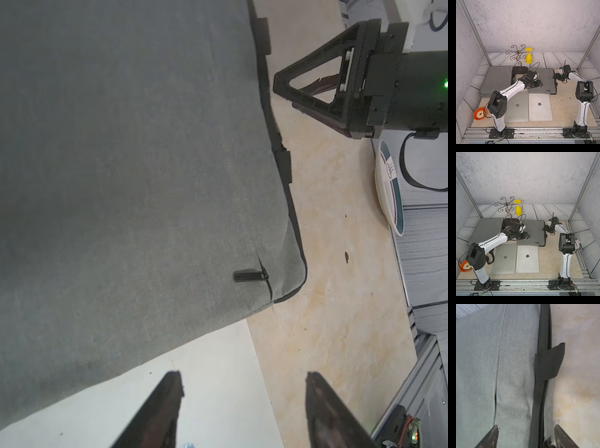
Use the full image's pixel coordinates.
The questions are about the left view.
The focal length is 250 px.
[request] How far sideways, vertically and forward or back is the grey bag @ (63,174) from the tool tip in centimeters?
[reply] 10.6 centimeters to the left / 4.6 centimeters up / 9.3 centimeters forward
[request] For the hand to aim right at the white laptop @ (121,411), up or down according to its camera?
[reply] down
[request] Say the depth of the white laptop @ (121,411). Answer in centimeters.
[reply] about 20.0 centimeters
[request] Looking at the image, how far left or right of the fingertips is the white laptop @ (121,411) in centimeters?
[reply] 8.9 centimeters to the left
